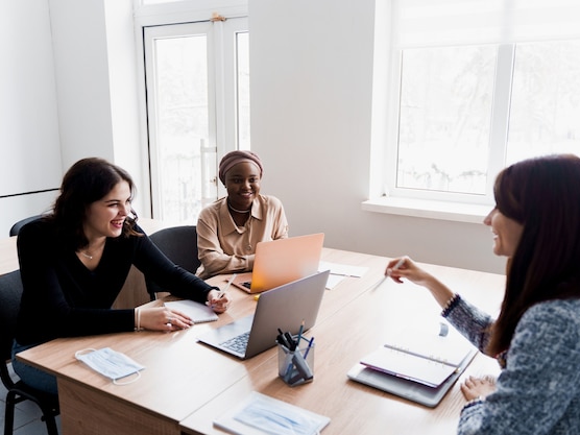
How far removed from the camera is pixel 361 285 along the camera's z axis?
2.19 m

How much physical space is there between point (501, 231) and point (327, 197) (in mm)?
2328

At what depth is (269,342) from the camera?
5.12ft

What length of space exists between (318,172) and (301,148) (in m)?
0.19

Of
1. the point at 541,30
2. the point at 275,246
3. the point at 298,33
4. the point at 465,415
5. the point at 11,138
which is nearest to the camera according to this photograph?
the point at 465,415

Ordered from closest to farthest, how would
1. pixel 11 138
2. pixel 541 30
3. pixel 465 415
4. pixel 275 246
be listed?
pixel 465 415 → pixel 275 246 → pixel 541 30 → pixel 11 138

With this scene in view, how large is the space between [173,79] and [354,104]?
1661 millimetres

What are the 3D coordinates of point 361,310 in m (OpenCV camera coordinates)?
(0.26, 0.33, 1.91)

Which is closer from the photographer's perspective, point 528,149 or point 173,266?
point 173,266

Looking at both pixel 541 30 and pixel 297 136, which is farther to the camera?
pixel 297 136

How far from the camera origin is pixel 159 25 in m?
4.11

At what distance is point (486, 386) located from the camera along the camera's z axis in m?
1.30

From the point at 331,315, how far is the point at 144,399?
2.47ft

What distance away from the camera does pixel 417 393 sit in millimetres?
1311

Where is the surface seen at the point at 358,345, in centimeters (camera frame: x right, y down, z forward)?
(21, 39, 161)

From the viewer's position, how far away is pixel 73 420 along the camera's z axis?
1.46 m

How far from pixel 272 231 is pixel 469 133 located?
142cm

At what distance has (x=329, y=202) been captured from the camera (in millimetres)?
3404

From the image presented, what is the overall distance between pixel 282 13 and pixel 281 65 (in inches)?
12.3

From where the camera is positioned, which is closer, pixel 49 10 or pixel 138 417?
pixel 138 417

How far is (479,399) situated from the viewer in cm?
121

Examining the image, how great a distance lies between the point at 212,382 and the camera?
1.39 metres

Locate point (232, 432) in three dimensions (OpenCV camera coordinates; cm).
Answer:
(-13, 47, 117)
